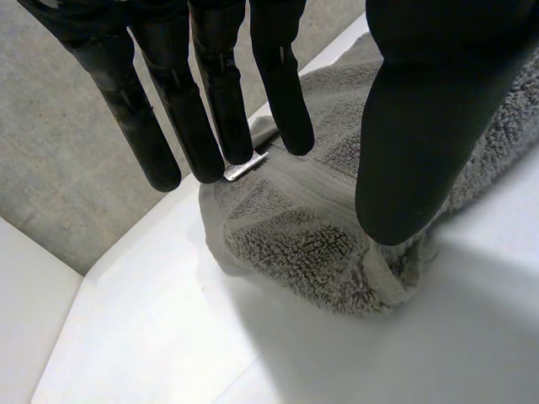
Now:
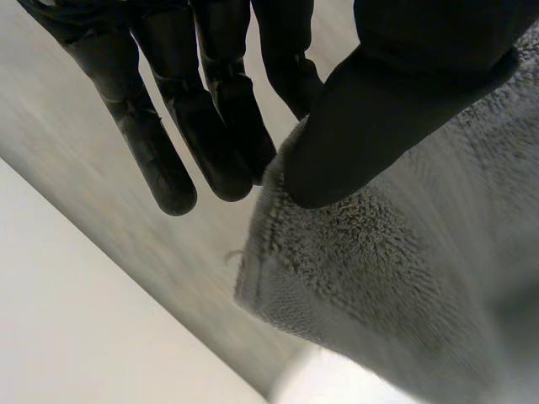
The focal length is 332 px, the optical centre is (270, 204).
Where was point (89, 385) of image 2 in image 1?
out of view
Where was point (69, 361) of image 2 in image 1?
out of view
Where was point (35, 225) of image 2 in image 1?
out of view
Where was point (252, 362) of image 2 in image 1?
[62, 235]
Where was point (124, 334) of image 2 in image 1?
out of view
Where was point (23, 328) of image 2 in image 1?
out of view
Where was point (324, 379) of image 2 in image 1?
[130, 242]
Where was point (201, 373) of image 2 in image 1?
out of view
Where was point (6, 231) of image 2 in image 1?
out of view
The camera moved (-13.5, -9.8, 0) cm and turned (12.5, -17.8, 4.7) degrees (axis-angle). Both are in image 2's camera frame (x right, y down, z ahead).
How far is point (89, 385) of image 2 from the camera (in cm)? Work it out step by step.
Match in image 1: out of view, so can't triangulate
Estimated depth ≈ 41.5 cm
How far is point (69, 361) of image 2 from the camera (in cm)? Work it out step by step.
Match in image 1: out of view, so can't triangulate
Estimated depth ≈ 42.7 cm
